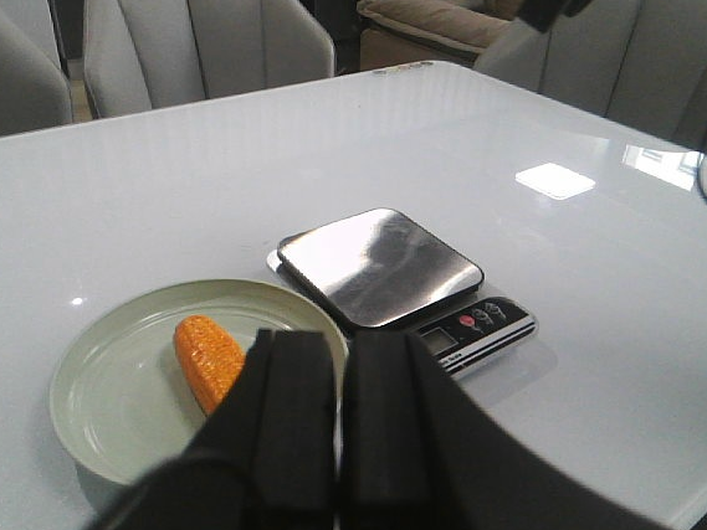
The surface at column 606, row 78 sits 109.2 centimetres from the camera.
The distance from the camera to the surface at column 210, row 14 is 116.7 centimetres.
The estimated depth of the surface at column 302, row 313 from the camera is 47.8 centimetres.
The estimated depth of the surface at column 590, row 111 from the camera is 112.1 centimetres.
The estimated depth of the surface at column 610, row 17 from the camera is 105.1 centimetres.
